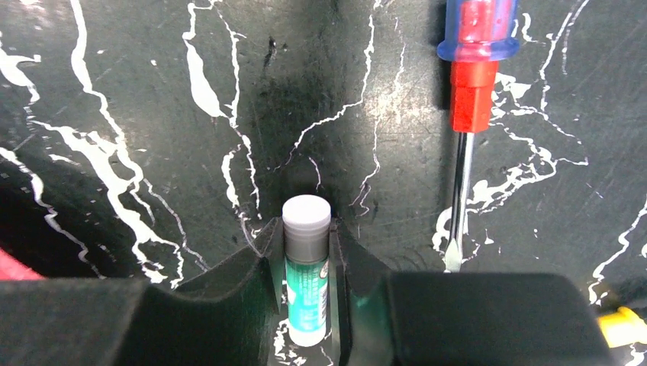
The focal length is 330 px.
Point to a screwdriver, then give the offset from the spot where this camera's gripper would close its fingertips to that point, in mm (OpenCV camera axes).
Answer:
[468, 91], offset (56, -49, -40)

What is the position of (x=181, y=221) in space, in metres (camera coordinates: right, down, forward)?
(-0.068, 0.017, 0.157)

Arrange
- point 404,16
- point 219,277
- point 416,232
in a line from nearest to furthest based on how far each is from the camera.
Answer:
point 219,277
point 404,16
point 416,232

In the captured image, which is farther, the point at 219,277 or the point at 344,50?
the point at 344,50

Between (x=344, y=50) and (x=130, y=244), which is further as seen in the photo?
(x=130, y=244)

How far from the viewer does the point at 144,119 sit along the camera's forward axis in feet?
0.43

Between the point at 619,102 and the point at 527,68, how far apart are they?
4.2cm

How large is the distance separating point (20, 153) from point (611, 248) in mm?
280

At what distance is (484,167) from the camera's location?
143 millimetres

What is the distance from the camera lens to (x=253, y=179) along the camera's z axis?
0.15m

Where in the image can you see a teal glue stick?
(306, 267)

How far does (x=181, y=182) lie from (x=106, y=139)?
0.03 m

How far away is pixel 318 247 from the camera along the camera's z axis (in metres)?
0.14

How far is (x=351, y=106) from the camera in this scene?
129 millimetres

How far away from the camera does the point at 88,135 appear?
5.30 inches

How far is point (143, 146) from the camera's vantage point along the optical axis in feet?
0.45

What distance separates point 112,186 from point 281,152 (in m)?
0.08

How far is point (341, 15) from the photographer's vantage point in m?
0.11

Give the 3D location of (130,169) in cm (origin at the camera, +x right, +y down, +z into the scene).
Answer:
(-8.4, -0.7, 14.3)
